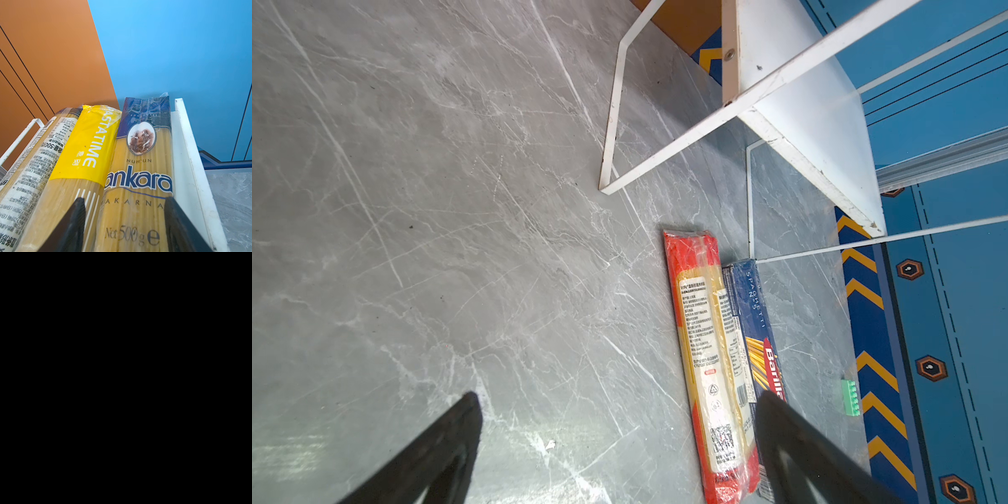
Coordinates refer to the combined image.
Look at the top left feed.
> Estimate the camera's range to the dark-blue Ankara pack at x=140, y=174.
A. 1.7 inches
B. 3.2 inches
C. 6.2 inches
D. 12.1 inches
C
> Does the dark-blue Ankara pack at x=140, y=174 appear on the left or right relative to the tool tip?
A. left
B. right
B
